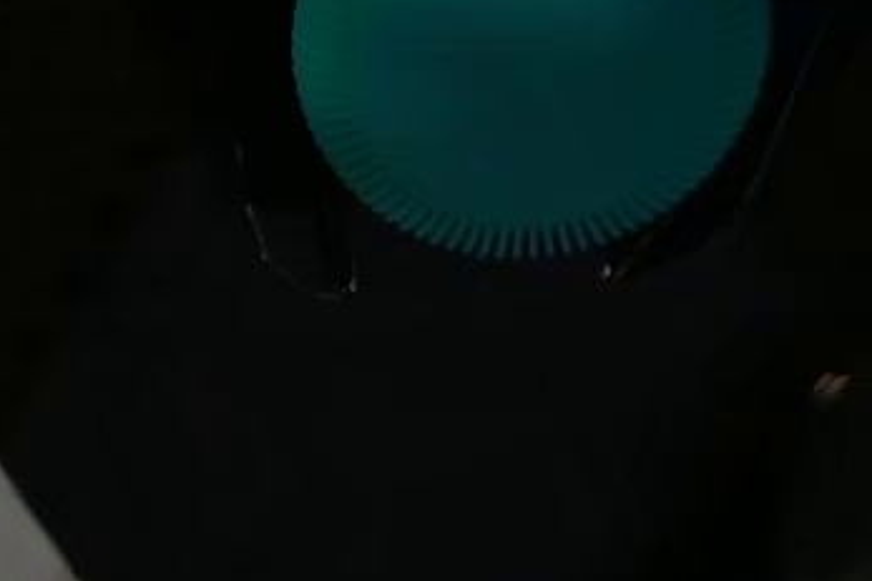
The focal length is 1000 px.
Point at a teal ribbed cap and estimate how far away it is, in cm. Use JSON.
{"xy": [531, 33], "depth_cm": 6.3}
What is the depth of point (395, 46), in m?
0.064
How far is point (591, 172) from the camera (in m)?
0.069
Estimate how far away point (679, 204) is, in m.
0.079
